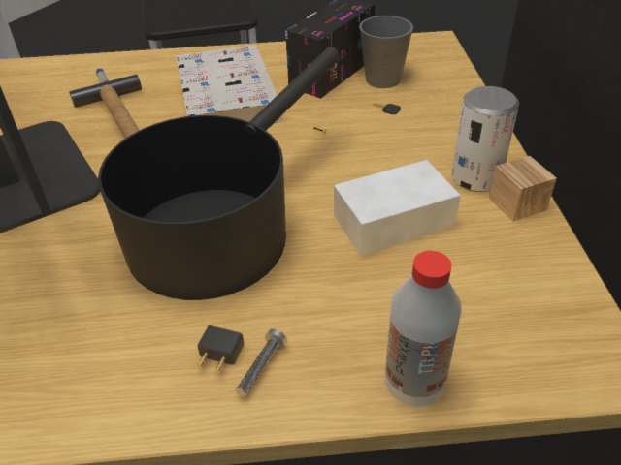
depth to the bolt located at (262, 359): 0.599 m
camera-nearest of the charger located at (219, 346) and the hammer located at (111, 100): The charger
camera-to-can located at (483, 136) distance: 0.746 m
